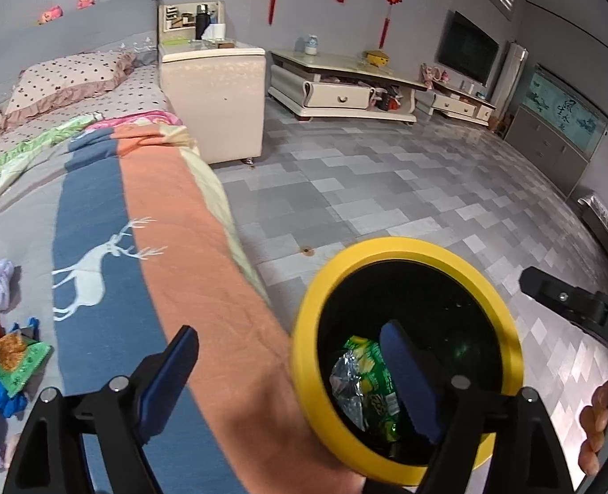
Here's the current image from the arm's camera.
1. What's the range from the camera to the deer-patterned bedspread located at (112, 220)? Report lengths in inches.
12in
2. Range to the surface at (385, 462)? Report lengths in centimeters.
16cm
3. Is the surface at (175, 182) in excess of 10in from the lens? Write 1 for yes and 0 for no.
1
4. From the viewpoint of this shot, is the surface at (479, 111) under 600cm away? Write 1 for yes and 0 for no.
1
